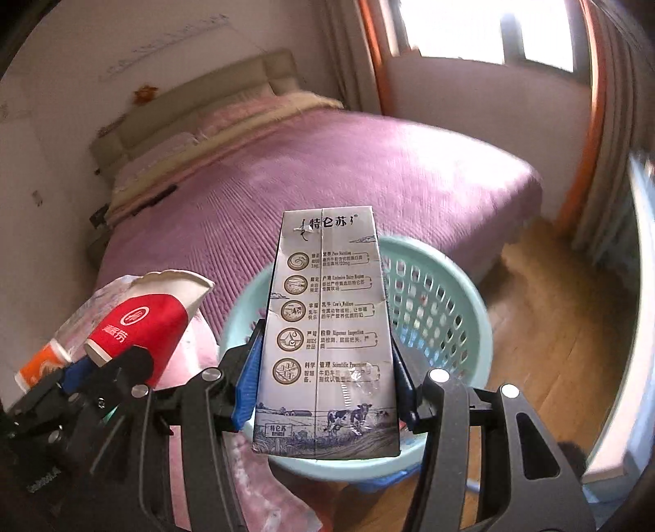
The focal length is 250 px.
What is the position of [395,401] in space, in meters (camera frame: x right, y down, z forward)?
(0.025, 0.050, 0.081)

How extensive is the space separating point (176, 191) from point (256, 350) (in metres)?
1.39

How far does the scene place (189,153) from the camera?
124.1 centimetres

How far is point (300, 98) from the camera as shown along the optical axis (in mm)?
1517

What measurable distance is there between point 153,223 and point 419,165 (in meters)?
1.13

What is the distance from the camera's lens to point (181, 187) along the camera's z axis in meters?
1.17

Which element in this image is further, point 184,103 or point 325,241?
point 184,103

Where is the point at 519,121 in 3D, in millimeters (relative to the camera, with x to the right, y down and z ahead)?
(1102, -827, 936)

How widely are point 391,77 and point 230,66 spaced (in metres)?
1.32

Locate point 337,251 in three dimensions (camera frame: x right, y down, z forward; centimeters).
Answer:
(0.5, -0.7, 12.8)

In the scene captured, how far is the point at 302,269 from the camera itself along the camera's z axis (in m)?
0.12

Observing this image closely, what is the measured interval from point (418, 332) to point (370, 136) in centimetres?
96.8

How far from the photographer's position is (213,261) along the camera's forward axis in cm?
62.3

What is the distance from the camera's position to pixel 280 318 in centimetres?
10.6

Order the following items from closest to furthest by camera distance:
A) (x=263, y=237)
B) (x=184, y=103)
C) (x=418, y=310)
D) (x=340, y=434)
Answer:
(x=340, y=434) → (x=418, y=310) → (x=263, y=237) → (x=184, y=103)

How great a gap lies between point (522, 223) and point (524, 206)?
111 millimetres

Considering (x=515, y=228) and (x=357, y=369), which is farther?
(x=515, y=228)

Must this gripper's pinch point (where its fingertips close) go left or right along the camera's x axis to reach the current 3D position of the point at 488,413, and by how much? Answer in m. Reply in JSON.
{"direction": "right", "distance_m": 0.052}

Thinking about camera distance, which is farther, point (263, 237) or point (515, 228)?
point (515, 228)

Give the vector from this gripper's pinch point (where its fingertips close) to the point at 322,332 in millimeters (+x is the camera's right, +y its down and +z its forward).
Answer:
(-3, -9, -28)

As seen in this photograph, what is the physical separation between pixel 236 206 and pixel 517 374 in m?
1.20

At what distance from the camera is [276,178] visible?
35.07 inches

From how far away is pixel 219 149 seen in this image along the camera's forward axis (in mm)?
1303

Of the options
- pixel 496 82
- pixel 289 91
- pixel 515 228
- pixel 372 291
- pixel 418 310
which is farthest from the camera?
pixel 289 91

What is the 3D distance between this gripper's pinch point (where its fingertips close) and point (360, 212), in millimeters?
73

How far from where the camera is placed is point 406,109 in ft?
5.42

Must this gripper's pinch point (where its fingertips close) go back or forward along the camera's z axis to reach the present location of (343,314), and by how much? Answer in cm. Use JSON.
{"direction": "back", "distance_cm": 2.4}
